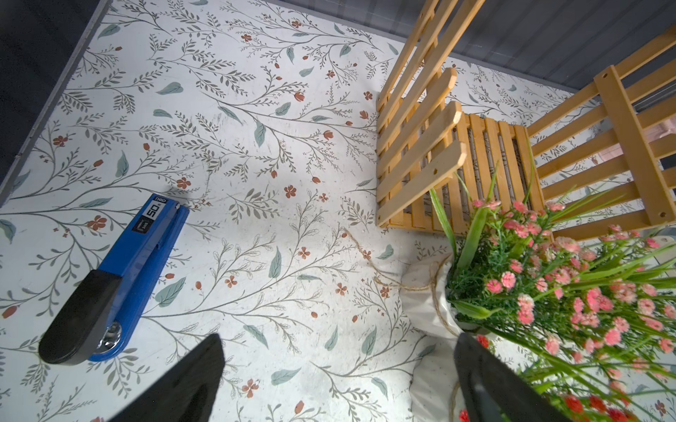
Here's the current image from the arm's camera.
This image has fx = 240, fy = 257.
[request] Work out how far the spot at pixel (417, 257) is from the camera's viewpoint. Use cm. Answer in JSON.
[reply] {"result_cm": 33.1}
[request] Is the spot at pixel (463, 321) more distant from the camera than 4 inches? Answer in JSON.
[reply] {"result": true}
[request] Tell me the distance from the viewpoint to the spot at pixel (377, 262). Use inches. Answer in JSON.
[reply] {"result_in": 12.4}
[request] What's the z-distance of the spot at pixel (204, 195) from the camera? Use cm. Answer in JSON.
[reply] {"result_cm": 29.0}
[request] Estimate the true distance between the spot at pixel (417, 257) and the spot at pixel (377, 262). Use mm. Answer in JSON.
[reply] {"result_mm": 59}
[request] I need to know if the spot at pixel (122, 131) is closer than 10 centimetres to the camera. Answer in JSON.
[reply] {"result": false}
